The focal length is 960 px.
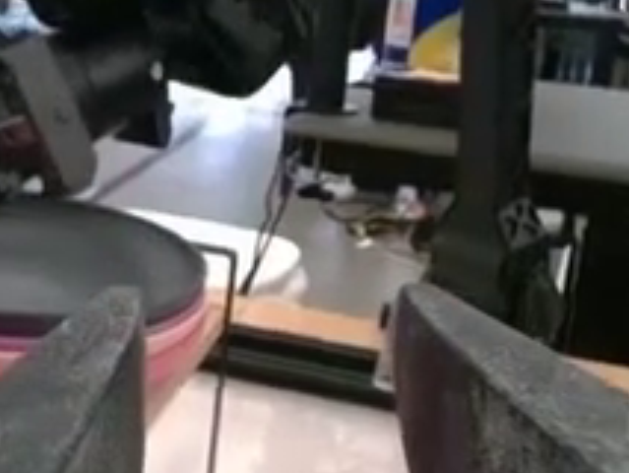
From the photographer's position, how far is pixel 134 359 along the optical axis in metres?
0.090

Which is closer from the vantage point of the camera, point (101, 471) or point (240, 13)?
point (101, 471)

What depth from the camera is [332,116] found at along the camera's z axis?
1.121 meters

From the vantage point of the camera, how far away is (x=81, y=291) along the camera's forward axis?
45.9cm

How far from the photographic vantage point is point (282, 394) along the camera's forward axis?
0.758 metres

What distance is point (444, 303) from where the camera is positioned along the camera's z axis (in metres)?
0.098

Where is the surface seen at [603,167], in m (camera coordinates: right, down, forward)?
(0.288, -0.072, 1.013)

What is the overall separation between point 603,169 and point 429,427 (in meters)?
0.957

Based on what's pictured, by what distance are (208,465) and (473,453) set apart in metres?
0.583

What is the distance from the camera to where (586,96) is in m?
1.437

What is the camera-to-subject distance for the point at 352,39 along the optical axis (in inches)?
44.70

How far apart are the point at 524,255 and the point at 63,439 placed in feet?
2.212

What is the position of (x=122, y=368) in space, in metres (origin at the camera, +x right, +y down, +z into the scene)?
(-0.017, 0.011, 0.083)

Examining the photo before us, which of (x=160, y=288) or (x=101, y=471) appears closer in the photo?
(x=101, y=471)

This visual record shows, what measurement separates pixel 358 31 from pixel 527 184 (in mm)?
587

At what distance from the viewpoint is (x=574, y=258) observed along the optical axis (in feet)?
3.379

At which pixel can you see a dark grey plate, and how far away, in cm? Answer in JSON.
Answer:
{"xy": [48, 258], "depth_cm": 47.8}
